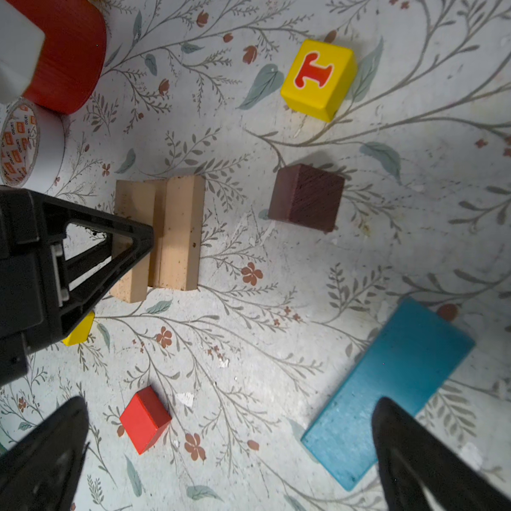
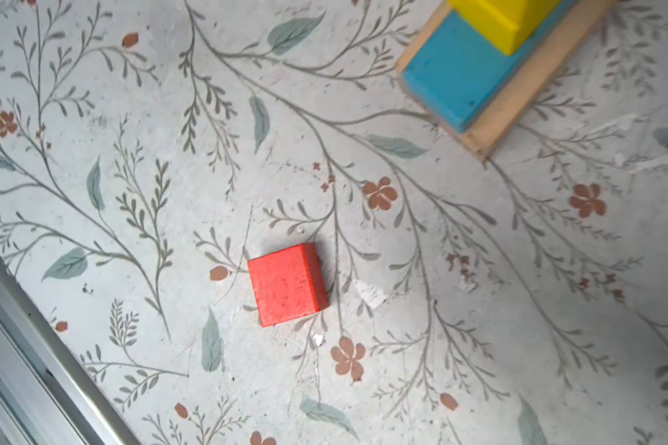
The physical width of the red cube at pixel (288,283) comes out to 3 cm.
